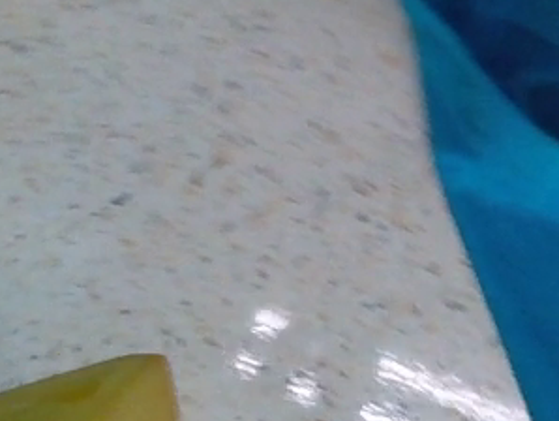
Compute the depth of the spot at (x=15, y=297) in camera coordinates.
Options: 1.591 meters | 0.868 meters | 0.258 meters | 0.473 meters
0.258 meters
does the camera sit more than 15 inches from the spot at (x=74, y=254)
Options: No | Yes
No
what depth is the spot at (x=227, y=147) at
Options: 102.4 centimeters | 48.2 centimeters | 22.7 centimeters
22.7 centimeters
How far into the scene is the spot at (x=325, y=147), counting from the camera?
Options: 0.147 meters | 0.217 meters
0.217 meters
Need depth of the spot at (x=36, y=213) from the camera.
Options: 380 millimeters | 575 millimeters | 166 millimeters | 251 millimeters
251 millimeters
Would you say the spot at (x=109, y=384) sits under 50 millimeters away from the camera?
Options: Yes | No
No
